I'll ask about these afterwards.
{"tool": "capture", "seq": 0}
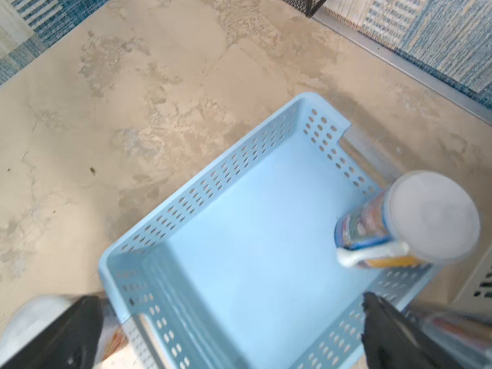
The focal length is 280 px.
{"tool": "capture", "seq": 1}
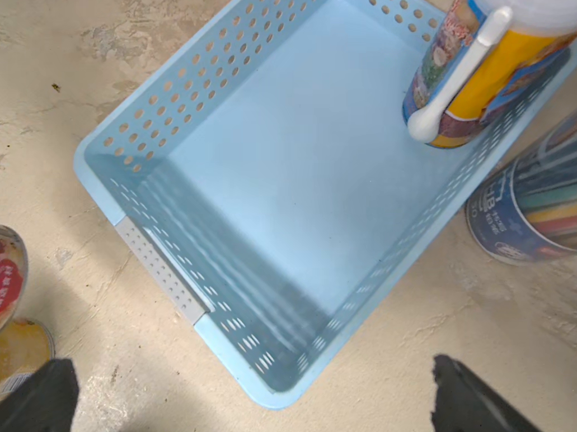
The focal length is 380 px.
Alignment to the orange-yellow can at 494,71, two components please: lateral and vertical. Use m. Right 0.14 m, up 0.04 m.
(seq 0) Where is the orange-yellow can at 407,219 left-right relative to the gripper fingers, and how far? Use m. Right 0.13 m.
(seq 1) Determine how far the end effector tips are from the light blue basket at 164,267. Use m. Approx. 0.15 m.
